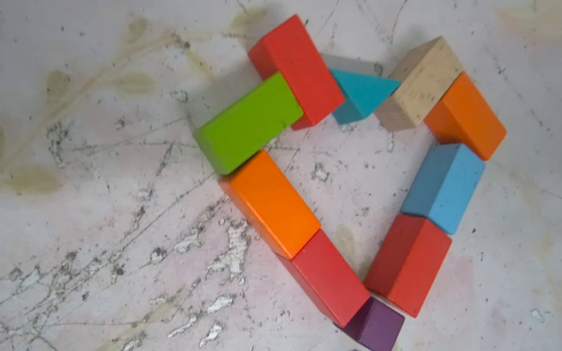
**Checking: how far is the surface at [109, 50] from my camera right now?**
~20.0 cm.

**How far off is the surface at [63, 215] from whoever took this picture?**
~19.0 cm.

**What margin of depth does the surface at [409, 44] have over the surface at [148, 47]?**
~8.0 cm.

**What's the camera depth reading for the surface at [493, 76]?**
~32.5 cm.

